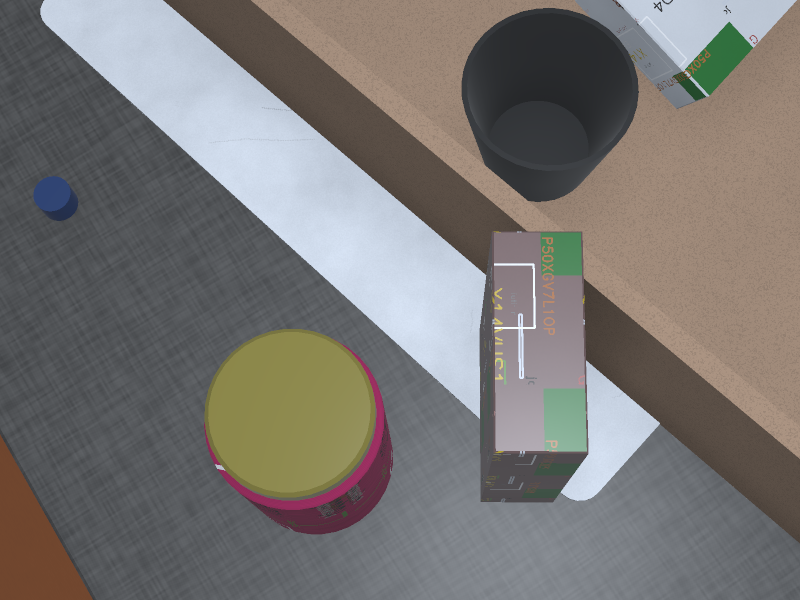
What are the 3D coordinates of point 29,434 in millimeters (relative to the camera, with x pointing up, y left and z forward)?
(-74, 203, 714)

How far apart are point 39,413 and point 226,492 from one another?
0.113 metres

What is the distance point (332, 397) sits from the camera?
56.8cm

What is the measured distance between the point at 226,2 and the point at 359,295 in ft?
0.569

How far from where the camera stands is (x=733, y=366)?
0.709 metres

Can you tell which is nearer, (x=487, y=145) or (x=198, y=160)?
(x=487, y=145)

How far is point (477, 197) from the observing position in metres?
0.626

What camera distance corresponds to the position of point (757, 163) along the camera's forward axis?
74.0 centimetres

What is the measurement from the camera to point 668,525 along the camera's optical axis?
2.267 feet

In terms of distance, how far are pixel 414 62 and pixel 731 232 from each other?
0.206 metres

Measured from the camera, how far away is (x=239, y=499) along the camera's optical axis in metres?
0.701

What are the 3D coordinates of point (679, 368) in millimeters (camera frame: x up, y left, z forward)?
(-32, -129, 604)

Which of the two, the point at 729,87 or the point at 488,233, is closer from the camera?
the point at 488,233

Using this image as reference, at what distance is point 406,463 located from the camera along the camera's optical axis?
703 mm

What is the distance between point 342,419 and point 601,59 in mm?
254

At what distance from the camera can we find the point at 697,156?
29.22 inches

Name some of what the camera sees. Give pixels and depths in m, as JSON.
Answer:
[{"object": "cup", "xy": [548, 99], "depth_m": 0.747}, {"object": "jar", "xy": [300, 430], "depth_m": 0.565}]

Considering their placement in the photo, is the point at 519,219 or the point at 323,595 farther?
the point at 323,595
